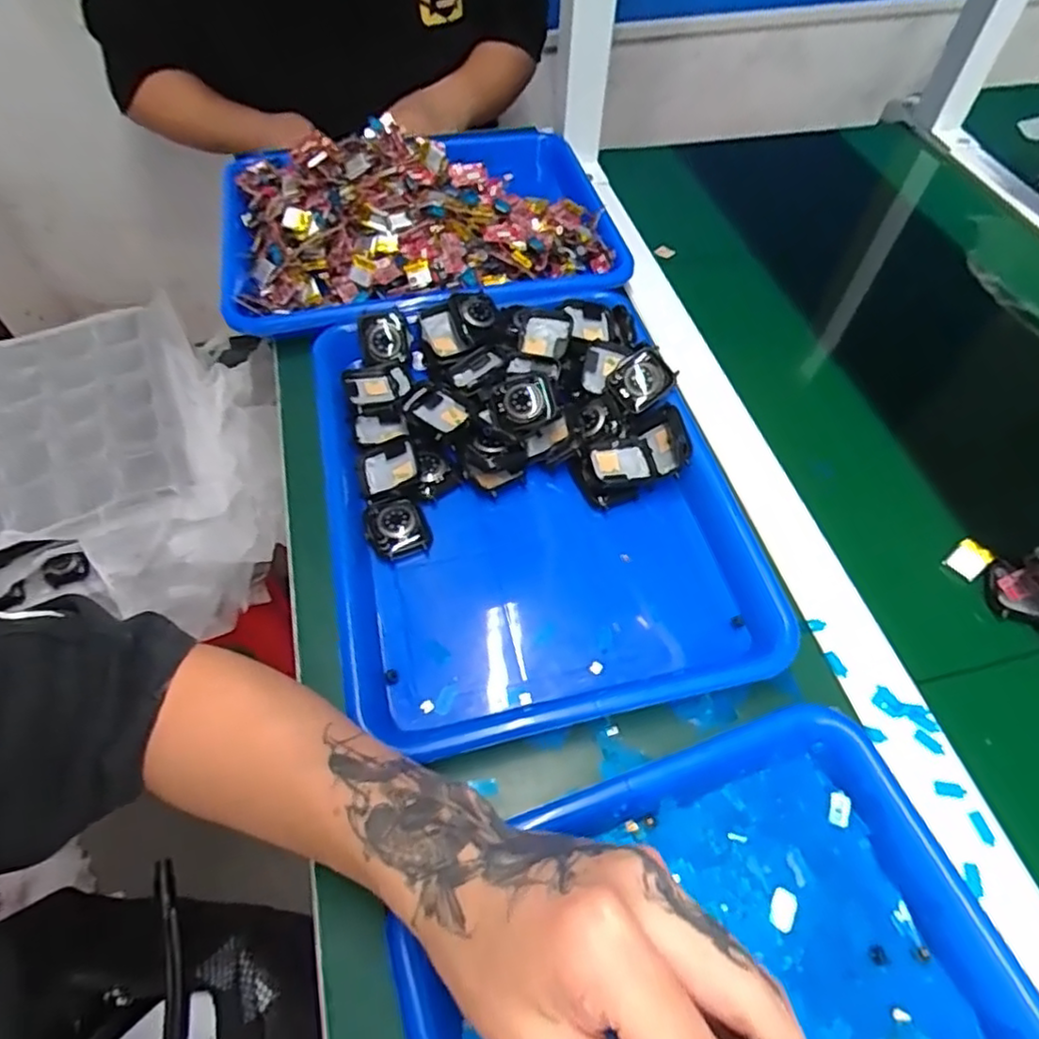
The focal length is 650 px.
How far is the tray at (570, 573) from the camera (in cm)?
43.4
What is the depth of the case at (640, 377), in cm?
45.9
